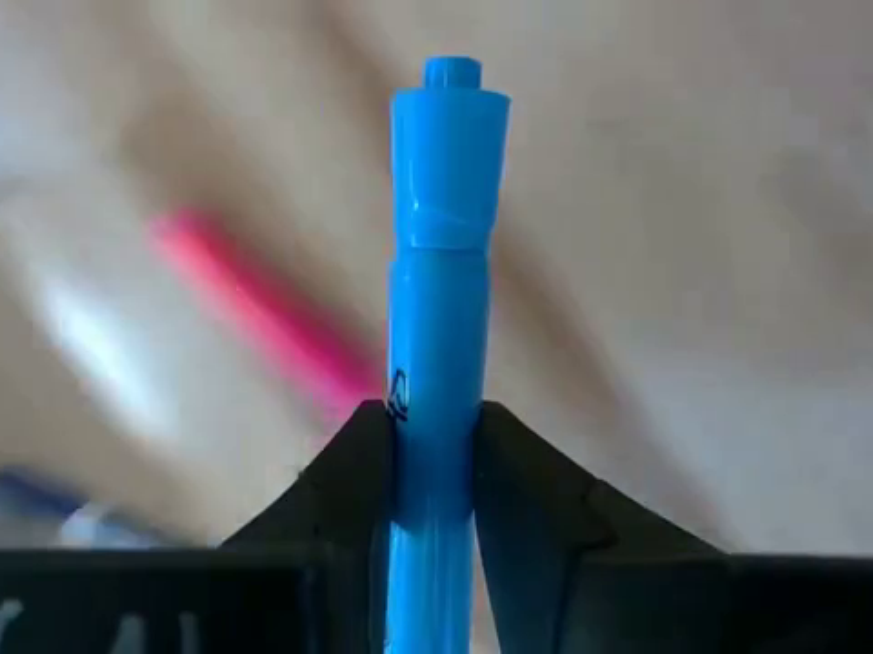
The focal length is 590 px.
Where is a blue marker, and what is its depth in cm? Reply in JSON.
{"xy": [448, 117], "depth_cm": 8.5}
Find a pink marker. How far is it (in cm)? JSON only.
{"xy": [282, 324], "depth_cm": 16.5}
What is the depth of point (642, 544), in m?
0.060
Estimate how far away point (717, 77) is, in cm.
11.8
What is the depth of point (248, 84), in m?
0.159
